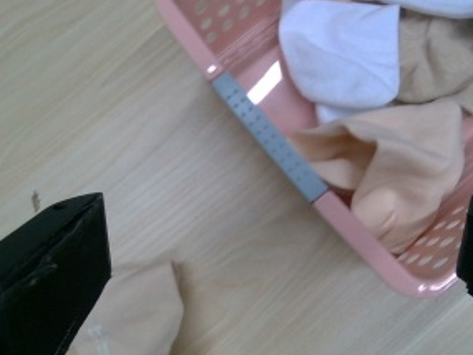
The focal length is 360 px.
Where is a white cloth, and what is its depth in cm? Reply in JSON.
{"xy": [339, 35], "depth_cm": 24.9}
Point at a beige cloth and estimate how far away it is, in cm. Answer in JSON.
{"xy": [385, 153], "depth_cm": 18.3}
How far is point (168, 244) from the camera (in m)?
0.25
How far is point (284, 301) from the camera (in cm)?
24.1
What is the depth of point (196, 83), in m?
0.27
